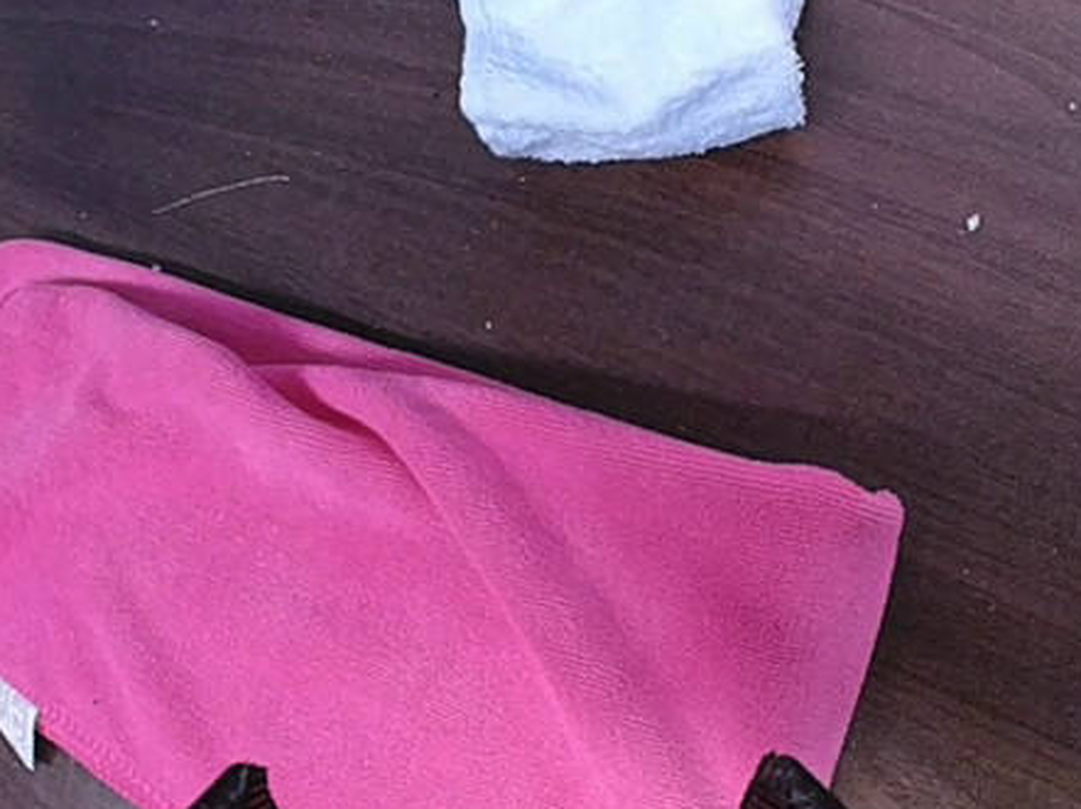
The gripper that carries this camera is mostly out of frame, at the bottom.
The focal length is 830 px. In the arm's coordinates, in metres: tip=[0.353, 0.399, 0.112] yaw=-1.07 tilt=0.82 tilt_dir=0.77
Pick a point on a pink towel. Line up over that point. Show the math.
Pink towel: pixel (511, 631)
Going straight down, the gripper lands at: (611, 750)
Offset right in the image ≈ -0.022 m
Offset up in the image ≈ 0.027 m
Image right, in the arm's axes = (cos(yaw), sin(yaw)) = (cos(-1.07), sin(-1.07)) = (0.480, -0.877)
Image up, in the arm's axes = (-sin(yaw), cos(yaw)) = (0.877, 0.480)
Move = offset right × image right + offset up × image up = -0.022 × (0.480, -0.877) + 0.027 × (0.877, 0.480) = (0.013, 0.032) m
Target = tip + move = (0.353, 0.399) + (0.013, 0.032) = (0.366, 0.431) m
Length of the move = √(0.013² + 0.032²) = 0.035 m
Lined up before the move (within 0.02 m)? 0.035 ≥ 0.02, so no
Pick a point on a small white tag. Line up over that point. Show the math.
Small white tag: pixel (13, 712)
Going straight down, the gripper lands at: (611, 750)
Offset right in the image ≈ -0.188 m
Offset up in the image ≈ -0.004 m
Image right, in the arm's axes = (cos(yaw), sin(yaw)) = (cos(-1.07), sin(-1.07)) = (0.480, -0.877)
Image up, in the arm's axes = (-sin(yaw), cos(yaw)) = (0.877, 0.480)
Move = offset right × image right + offset up × image up = -0.188 × (0.480, -0.877) + (-0.004) × (0.877, 0.480) = (-0.094, 0.163) m
Target = tip + move = (0.353, 0.399) + (-0.094, 0.163) = (0.259, 0.562) m
Length of the move = √((-0.094)² + 0.163²) = 0.188 m
Lined up before the move (within 0.02 m)? 0.188 ≥ 0.02, so no
